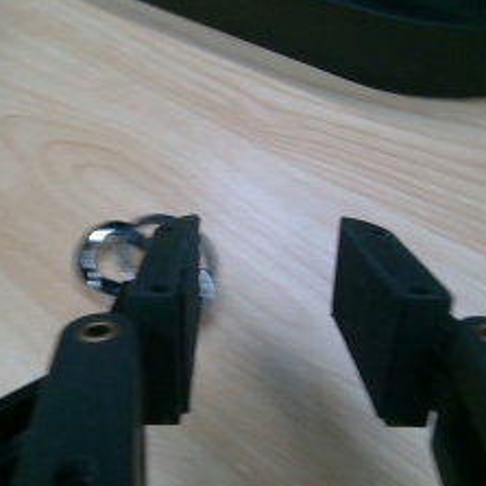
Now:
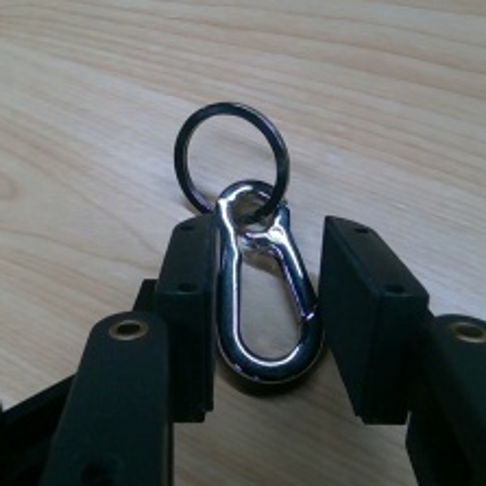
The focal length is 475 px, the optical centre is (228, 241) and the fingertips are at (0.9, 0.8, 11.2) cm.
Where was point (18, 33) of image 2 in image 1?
[297, 155]
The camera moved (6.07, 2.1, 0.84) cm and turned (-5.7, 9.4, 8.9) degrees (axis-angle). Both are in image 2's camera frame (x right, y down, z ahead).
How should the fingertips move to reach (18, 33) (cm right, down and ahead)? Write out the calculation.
Same point in image 1: (297, 155)
Lens distortion: small
Without the rotation = (297, 155) rotated by (5.7, -9.4, -8.9) degrees = (202, 102)
Disparity in x = 202 - 18 = 184 px
Pixels from centre = 202 - 228 = -26 px
Depth = (focal length × move right - pixels from centre × move ahead) / disparity = (475 × 6.07 - (-26) × 0.84) / 184 = (2883.25 - (-21.84)) / 184 = 2905.09 / 184 = 15.8 cm
Right of the camera = (x - centre x) × depth / focal length = (18 - 228) × 15.8 / 475 = -7.0 cm
Down from the camera = (y - centre y) × depth / focal length = (33 - 241) × 15.8 / 475 = -6.9 cm
Offset = (right, down, depth) - fingertips = (-7.0, -6.9, 15.8) - (0.9, 0.8, 11.2) = (-7.9, -7.7, 4.6) cm
Would closing now pinch that exact spot? no
